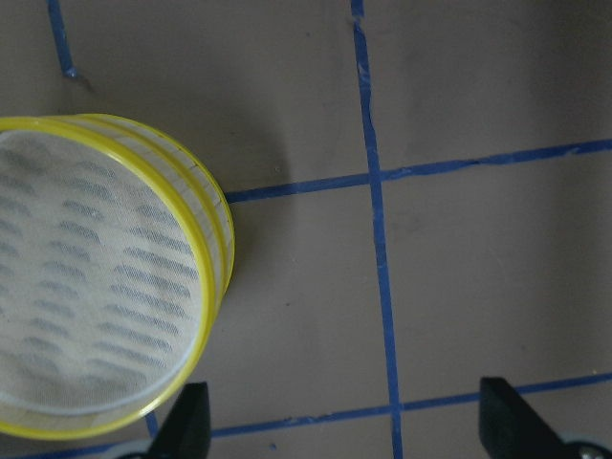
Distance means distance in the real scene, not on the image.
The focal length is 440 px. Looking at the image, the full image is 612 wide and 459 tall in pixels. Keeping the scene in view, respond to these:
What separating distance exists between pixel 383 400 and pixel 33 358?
1.031ft

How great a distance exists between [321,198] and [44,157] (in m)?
0.215

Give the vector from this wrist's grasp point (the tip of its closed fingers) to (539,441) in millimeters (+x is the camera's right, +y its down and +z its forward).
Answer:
(46, -5, -49)

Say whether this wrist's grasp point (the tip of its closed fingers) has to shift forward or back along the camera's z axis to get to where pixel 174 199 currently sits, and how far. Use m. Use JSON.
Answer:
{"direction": "forward", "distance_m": 0.114}

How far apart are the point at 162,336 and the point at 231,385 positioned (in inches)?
5.35

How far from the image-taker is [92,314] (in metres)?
0.326

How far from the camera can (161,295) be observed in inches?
12.74

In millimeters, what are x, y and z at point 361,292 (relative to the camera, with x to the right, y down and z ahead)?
(51, 59, 420)

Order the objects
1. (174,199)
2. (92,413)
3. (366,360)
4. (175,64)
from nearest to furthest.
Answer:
(174,199) < (92,413) < (175,64) < (366,360)

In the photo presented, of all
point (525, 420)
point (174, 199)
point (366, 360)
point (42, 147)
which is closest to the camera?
point (525, 420)

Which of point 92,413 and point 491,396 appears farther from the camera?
point 92,413

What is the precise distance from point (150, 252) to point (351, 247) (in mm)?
178

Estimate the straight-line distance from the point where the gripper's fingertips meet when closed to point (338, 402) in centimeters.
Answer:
31.0

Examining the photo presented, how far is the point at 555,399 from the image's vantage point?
0.455m

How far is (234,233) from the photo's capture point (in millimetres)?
402

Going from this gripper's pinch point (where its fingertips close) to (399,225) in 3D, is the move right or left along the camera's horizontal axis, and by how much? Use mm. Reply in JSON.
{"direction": "right", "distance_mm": 71}

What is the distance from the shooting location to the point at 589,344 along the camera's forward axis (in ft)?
1.448

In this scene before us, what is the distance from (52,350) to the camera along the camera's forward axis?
331mm

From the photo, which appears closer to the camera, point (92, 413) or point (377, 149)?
point (92, 413)

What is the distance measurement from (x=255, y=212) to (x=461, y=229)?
0.617ft

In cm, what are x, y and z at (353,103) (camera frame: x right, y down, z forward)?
(3.9, -10.7, 37.9)

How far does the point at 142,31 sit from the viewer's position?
361mm

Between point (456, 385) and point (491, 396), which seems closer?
point (491, 396)

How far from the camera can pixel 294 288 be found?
0.417 metres

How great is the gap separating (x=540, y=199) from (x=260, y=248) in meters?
0.258

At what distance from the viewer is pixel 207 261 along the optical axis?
0.942ft

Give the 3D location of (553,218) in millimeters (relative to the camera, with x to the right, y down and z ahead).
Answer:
(225, -10, 407)
